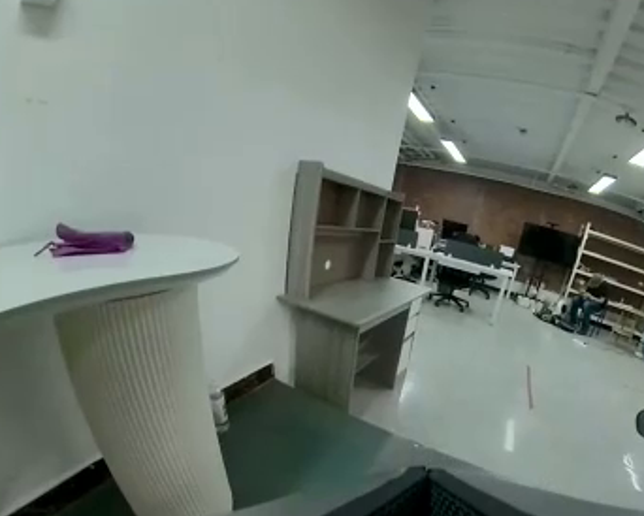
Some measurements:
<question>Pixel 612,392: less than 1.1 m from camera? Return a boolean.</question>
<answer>false</answer>
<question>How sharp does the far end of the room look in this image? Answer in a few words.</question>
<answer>Somewhat blurry, lacking fine detail</answer>
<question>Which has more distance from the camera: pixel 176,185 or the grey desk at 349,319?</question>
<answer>the grey desk at 349,319</answer>
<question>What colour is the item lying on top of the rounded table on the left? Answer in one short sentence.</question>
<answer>It is purple.</answer>
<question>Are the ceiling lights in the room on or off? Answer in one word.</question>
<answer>On</answer>
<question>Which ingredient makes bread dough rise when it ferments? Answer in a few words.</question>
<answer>Yeast</answer>
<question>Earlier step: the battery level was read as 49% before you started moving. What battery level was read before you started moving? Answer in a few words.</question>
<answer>49%</answer>
